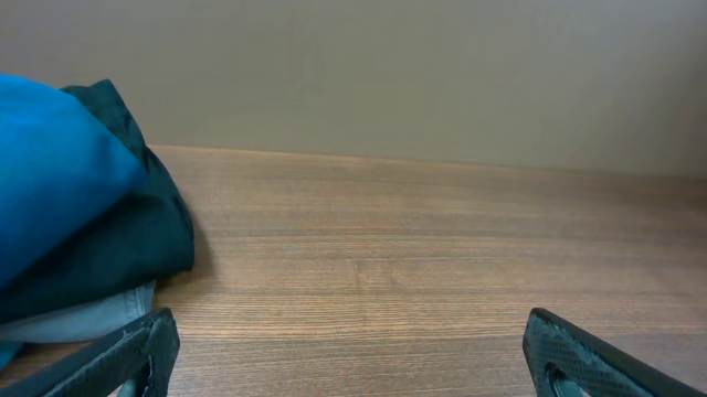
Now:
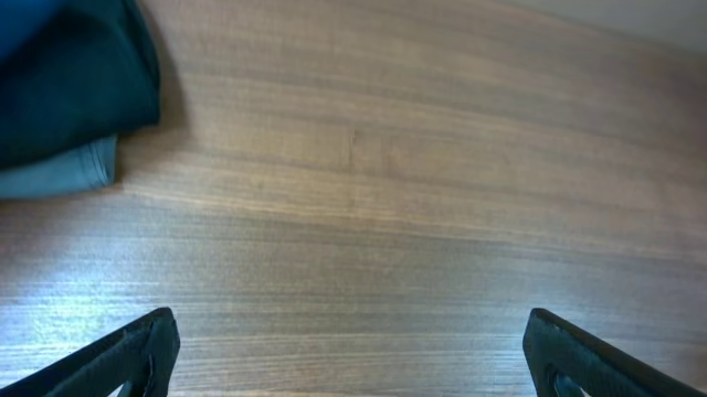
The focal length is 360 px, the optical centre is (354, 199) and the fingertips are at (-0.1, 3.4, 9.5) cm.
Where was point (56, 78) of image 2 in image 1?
[121, 234]
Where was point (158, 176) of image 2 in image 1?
[188, 315]
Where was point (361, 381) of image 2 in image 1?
out of view
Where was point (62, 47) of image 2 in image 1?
[128, 215]
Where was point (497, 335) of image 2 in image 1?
out of view
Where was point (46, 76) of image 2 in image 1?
[115, 233]
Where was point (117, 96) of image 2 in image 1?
[164, 245]
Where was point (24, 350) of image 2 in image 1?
out of view
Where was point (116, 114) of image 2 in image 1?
[161, 259]
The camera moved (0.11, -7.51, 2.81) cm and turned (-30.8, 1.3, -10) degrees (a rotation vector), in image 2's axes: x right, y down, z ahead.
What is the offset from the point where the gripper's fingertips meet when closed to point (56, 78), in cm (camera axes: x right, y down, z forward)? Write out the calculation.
In image 1: (121, 234)
Lens distortion: small
Corrected for the turn = (121, 234) rotated by (30.8, -1.3, 10) degrees = (92, -23)
Shift in y = -23 - 78 = -101 px
Pixels from centre = -23 - 199 = -222 px
Depth = (focal length * move down - pixels from centre * move ahead) / shift = (360 * (-7.51) - (-222) * 2.81) / (-101) = (-2703.6 - (-623.82)) / (-101) = -2079.78 / (-101) = 20.6 cm
Right of the camera: about -17.3 cm
Down from the camera: about -7.0 cm
Offset = (right, down, depth) - fingertips = (-17.3, -7.0, 20.6) - (-0.1, 3.4, 9.5) = (-17.2, -10.4, 11.1) cm
If I closed now, would that point be between the fingertips? no
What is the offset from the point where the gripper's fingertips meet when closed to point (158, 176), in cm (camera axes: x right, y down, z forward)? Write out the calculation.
In image 1: (188, 315)
Lens distortion: small
Corrected for the turn = (188, 315) rotated by (30.8, -1.3, 10) degrees = (178, 85)
Shift in y = 85 - 176 = -91 px
Pixels from centre = 85 - 199 = -114 px
Depth = (focal length * move down - pixels from centre * move ahead) / shift = (360 * (-7.51) - (-114) * 2.81) / (-91) = (-2703.6 - (-320.34)) / (-91) = -2383.26 / (-91) = 26.2 cm
Right of the camera = (x - centre x) * depth / focal length = (158 - 354) * 26.2 / 360 = -14.3 cm
Down from the camera = (y - centre y) * depth / focal length = (176 - 199) * 26.2 / 360 = -1.7 cm
Offset = (right, down, depth) - fingertips = (-14.3, -1.7, 26.2) - (-0.1, 3.4, 9.5) = (-14.2, -5.1, 16.7) cm
If I closed now, would that point be between the fingertips? no
